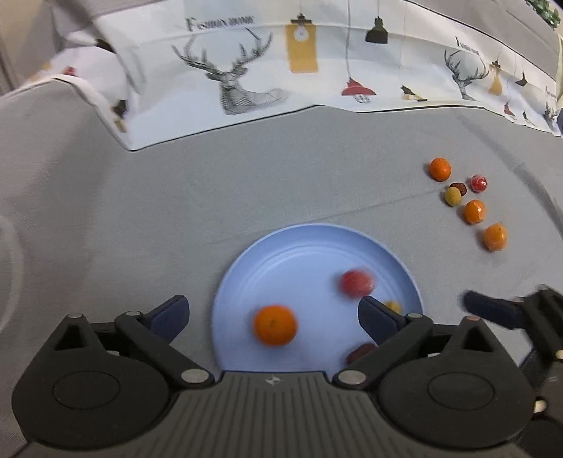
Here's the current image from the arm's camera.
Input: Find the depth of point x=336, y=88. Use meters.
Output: 0.474 m.
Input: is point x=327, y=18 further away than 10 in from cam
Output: Yes.
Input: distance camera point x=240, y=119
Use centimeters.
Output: 40.7 cm.
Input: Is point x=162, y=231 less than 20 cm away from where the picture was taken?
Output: No.
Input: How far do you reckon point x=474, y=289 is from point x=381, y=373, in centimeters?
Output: 29.4 cm.
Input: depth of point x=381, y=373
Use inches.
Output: 2.4 in.
